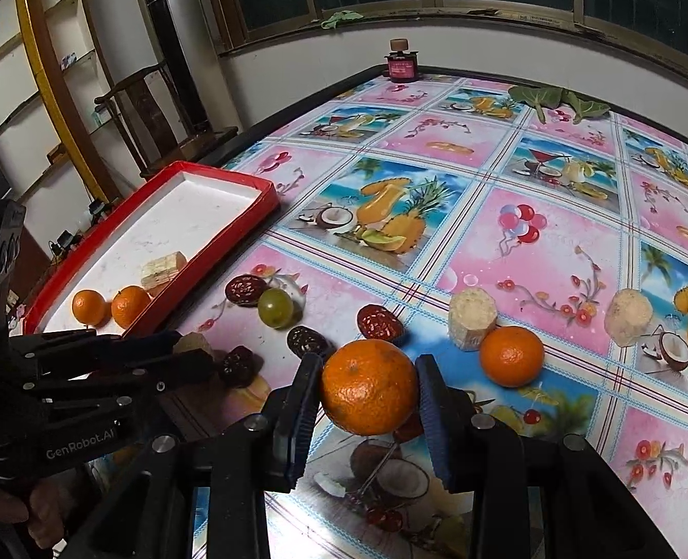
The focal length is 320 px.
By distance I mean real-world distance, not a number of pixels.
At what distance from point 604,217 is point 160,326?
389 mm

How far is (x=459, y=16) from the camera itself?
855mm

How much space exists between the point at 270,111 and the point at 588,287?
2.064 m

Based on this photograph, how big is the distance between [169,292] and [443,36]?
4.489 ft

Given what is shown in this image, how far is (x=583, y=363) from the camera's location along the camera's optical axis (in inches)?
5.51

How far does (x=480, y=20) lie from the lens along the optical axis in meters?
0.821

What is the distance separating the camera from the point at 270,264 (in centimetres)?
24.7

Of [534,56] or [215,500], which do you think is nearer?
[215,500]

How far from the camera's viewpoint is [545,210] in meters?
0.223

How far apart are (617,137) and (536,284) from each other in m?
0.352

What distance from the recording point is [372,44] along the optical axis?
1161 millimetres

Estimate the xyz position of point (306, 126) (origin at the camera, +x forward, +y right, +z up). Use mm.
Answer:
(437, -60, 230)

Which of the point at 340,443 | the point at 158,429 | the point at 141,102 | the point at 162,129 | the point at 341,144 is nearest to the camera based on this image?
the point at 340,443

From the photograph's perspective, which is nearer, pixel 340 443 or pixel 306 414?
pixel 306 414

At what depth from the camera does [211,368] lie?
0.168 meters

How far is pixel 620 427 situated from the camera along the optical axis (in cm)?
10.8

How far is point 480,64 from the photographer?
977 millimetres

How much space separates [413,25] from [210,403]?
146.1 cm

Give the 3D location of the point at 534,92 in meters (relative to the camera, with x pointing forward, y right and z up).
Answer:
(0.399, 0.318, 0.322)

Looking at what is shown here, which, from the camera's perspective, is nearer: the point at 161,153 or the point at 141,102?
the point at 141,102

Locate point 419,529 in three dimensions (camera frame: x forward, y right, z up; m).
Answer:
(0.109, 0.032, -0.115)

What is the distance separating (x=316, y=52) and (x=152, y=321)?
64.69 inches

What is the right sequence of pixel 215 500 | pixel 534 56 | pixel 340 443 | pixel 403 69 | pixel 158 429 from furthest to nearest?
pixel 534 56
pixel 403 69
pixel 158 429
pixel 340 443
pixel 215 500
